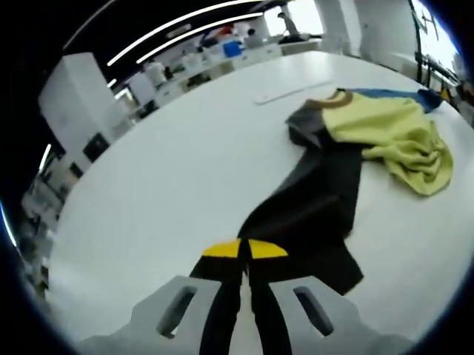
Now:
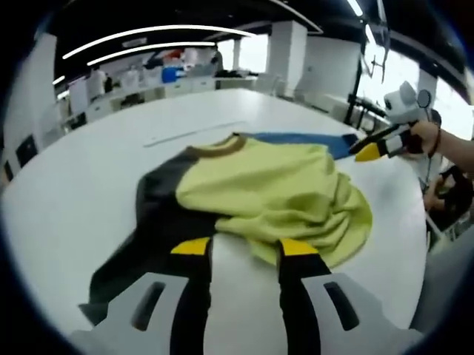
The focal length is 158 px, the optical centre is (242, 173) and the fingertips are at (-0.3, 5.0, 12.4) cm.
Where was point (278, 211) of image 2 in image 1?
[402, 142]
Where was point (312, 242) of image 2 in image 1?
[423, 169]
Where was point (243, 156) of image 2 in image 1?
[357, 105]
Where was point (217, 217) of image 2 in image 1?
[362, 147]
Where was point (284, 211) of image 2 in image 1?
[406, 141]
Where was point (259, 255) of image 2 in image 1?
[397, 174]
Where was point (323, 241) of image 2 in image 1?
[429, 169]
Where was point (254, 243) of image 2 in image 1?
[392, 164]
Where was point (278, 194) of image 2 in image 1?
[397, 130]
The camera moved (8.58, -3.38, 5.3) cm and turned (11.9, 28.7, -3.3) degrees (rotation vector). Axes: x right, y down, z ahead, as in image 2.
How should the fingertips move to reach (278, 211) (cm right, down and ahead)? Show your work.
Same point in image 1: (402, 142)
Lens distortion: too large to triangulate
Depth ~ 14.7 cm
Right of the camera ~ 3.5 cm
Down from the camera ~ 3.7 cm
Offset = (right, down, depth) - fingertips = (3.5, 3.7, 14.7) - (-0.3, 5.0, 12.4) = (3.8, -1.3, 2.3) cm
Between the fingers? no
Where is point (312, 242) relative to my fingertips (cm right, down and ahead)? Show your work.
Same point in image 1: (423, 169)
Lens distortion: too large to triangulate
Depth ~ 13.6 cm
Right of the camera ~ 7.0 cm
Down from the camera ~ 6.9 cm
Offset = (right, down, depth) - fingertips = (7.0, 6.9, 13.6) - (-0.3, 5.0, 12.4) = (7.3, 1.9, 1.2) cm
Between the fingers? no
